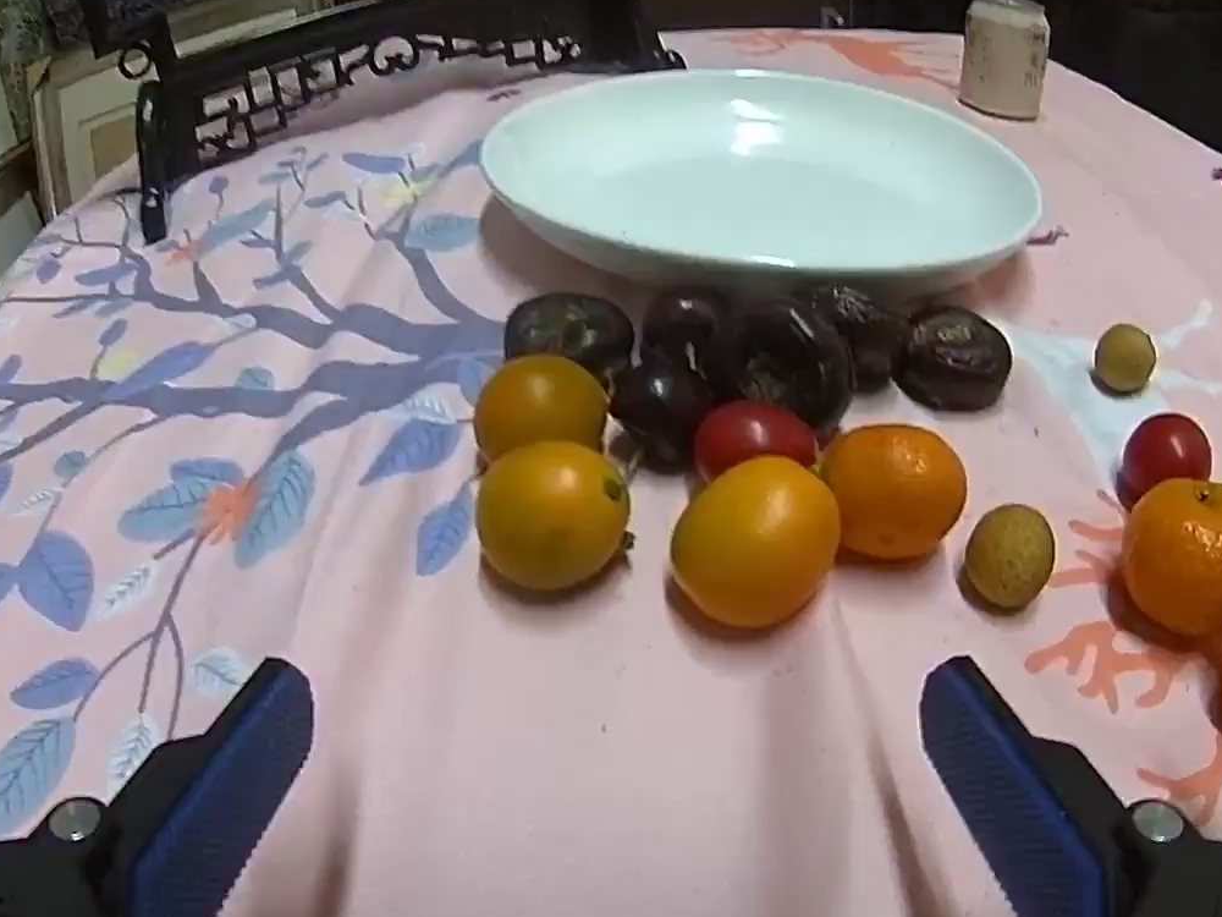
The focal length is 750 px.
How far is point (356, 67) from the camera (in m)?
0.463
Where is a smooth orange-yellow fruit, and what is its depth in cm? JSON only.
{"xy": [752, 552], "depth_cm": 15.8}
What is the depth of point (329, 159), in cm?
42.0
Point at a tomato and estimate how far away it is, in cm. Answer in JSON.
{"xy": [738, 430], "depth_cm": 18.9}
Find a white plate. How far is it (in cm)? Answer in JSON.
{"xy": [671, 171], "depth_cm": 36.3}
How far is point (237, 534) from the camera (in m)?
0.203
